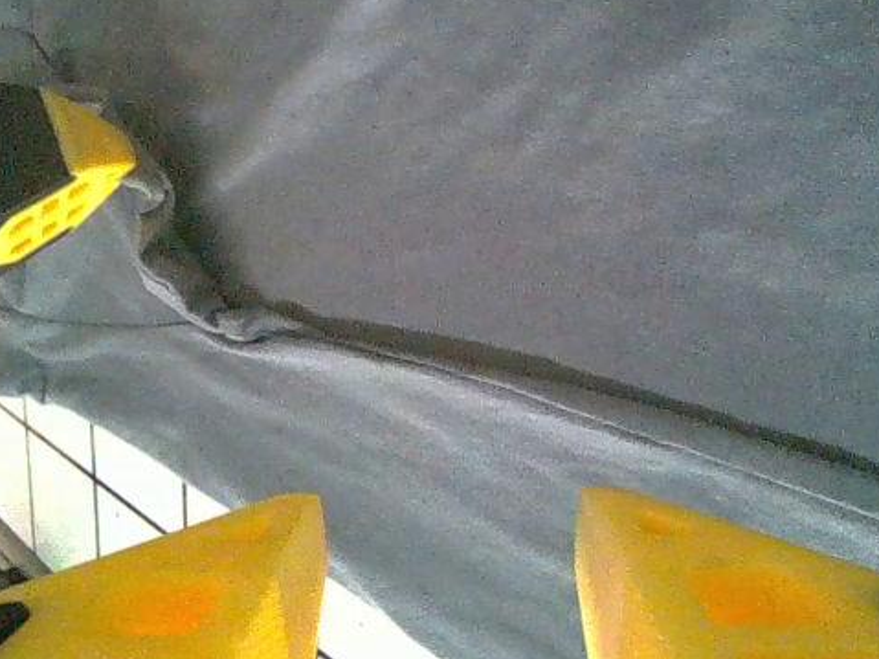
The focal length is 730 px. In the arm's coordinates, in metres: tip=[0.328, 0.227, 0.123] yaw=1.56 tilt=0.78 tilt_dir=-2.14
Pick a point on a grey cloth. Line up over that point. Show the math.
Grey cloth: at (534, 114)
Going straight down, the gripper lands at: (737, 370)
Error right in the picture ≈ -0.055 m
Error up in the picture ≈ 0.065 m
Picture right, in the arm's axes = (cos(yaw), sin(yaw)) = (cos(1.56), sin(1.56)) = (0.011, 1.000)
Picture up, in the arm's axes = (-sin(yaw), cos(yaw)) = (-1.000, 0.011)
Move = error right × picture right + error up × picture up = -0.055 × (0.011, 1.000) + 0.065 × (-1.000, 0.011) = (-0.066, -0.054) m
Goal = tip + move = (0.328, 0.227) + (-0.066, -0.054) = (0.262, 0.173) m
Length of the move = √((-0.066)² + (-0.054)²) = 0.085 m
Lined up already (within 0.02 m)? 0.085 ≥ 0.02, so no
